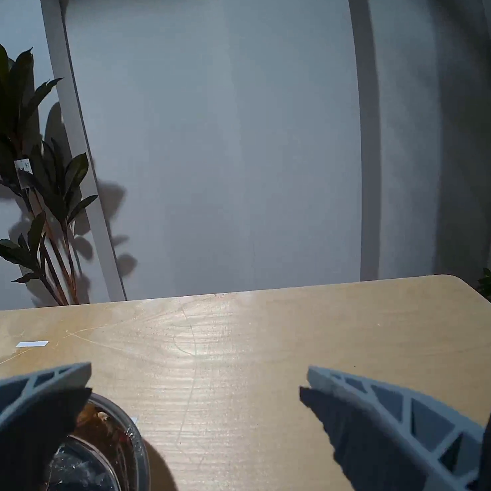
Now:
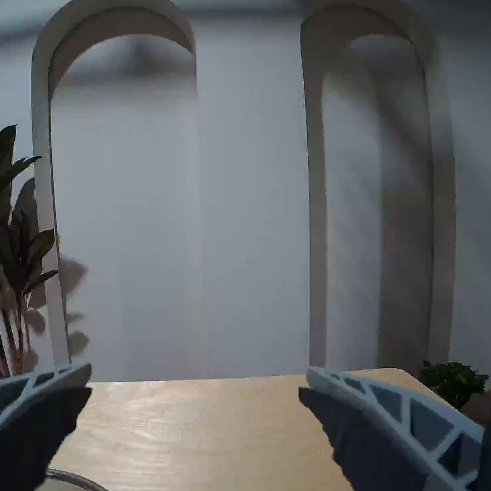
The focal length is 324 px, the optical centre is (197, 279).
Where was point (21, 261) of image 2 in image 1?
[59, 189]
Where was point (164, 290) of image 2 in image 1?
[205, 205]
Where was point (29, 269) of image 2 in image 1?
[69, 197]
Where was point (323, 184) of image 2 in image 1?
[373, 72]
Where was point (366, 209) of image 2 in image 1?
[422, 99]
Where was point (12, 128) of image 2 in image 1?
[27, 53]
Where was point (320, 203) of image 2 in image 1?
[371, 94]
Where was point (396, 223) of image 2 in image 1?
[456, 115]
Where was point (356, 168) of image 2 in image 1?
[409, 53]
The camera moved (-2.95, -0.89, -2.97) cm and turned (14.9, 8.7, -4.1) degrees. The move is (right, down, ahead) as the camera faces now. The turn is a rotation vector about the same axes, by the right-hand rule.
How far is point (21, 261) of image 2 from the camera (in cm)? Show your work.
In image 1: (59, 189)
Lens distortion: too large to triangulate
Depth by eye ~ 147.3 cm
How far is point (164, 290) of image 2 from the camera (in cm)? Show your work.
In image 1: (205, 205)
Lens distortion: small
Without the rotation = (205, 205) rotated by (-14.9, -8.7, 4.1) degrees = (158, 289)
Disparity in x = 158 - 164 = -6 px, too small to triangulate
Depth by eye ~ 174.9 cm
